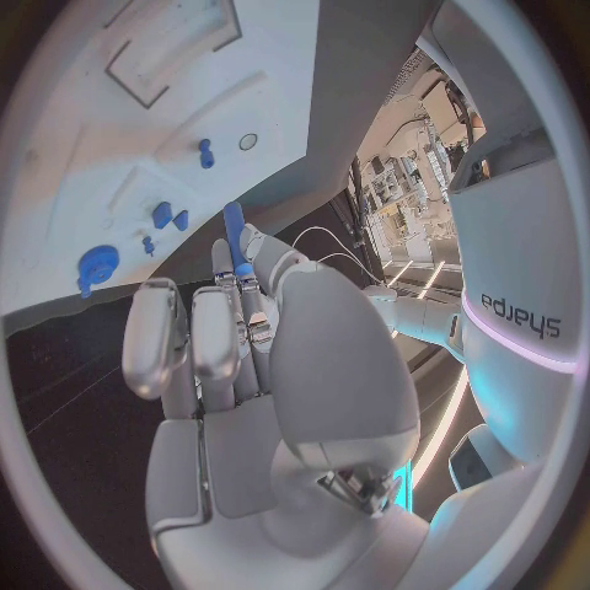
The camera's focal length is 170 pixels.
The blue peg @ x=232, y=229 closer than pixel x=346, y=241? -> yes
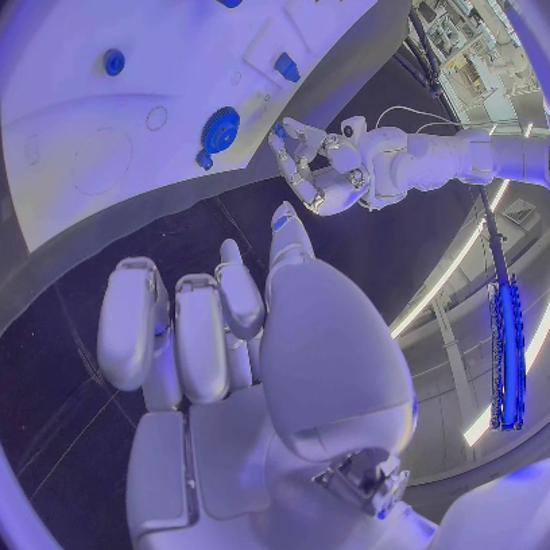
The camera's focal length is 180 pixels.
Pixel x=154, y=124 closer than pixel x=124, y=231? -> yes
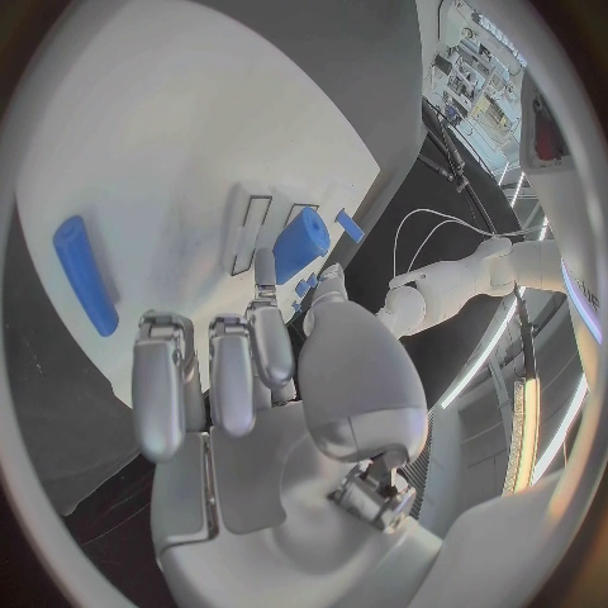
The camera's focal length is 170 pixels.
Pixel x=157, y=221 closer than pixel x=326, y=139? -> yes
